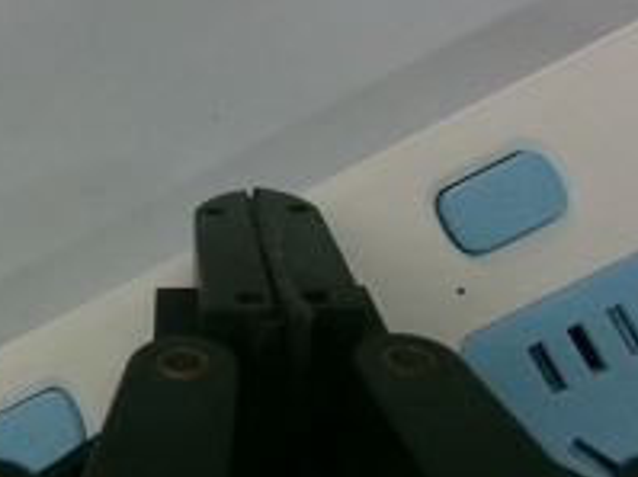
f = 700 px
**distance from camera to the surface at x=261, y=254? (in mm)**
That's 88 millimetres.

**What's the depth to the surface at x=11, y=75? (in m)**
0.144 metres.

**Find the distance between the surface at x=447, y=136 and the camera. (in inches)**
Looks like 4.6 inches.

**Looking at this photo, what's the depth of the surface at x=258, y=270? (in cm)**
Roughly 8.5 centimetres.

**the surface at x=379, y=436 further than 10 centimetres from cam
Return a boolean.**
False

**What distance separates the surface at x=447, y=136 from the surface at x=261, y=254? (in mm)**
Best guess: 43 millimetres.

